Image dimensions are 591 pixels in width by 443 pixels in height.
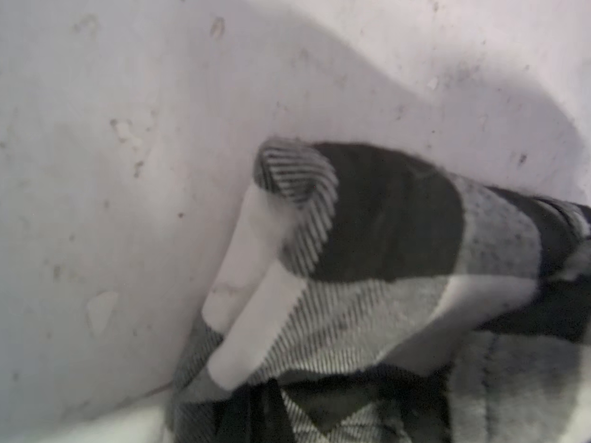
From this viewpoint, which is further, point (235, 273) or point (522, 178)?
point (522, 178)

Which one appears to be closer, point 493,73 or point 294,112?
point 294,112

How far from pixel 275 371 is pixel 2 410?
0.195ft

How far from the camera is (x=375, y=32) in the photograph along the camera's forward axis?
0.080 metres

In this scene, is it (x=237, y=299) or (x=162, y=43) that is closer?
(x=162, y=43)

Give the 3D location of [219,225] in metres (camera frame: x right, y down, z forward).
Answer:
(-0.019, 0.001, 0.076)

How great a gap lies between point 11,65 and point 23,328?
0.047 meters

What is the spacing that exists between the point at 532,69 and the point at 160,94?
0.135 metres

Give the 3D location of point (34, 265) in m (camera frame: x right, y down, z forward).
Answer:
(-0.050, 0.008, 0.056)

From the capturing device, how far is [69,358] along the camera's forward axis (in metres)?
0.066

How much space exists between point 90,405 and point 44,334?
0.078ft

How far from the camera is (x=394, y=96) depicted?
0.303 feet

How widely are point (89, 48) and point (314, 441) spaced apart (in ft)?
0.356

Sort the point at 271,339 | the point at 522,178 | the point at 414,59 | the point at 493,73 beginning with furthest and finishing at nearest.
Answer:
the point at 522,178 → the point at 493,73 → the point at 414,59 → the point at 271,339

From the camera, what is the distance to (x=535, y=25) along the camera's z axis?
0.386ft

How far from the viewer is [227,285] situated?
0.077 meters

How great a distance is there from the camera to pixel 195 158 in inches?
2.60

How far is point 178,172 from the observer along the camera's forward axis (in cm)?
6.5

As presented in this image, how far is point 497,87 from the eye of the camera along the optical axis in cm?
11.9

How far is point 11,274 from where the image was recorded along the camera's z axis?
5.4cm

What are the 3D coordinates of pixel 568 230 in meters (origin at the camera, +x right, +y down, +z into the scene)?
(0.095, 0.003, 0.124)

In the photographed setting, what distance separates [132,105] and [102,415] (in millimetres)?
73

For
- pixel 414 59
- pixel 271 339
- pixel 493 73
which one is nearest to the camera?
pixel 271 339
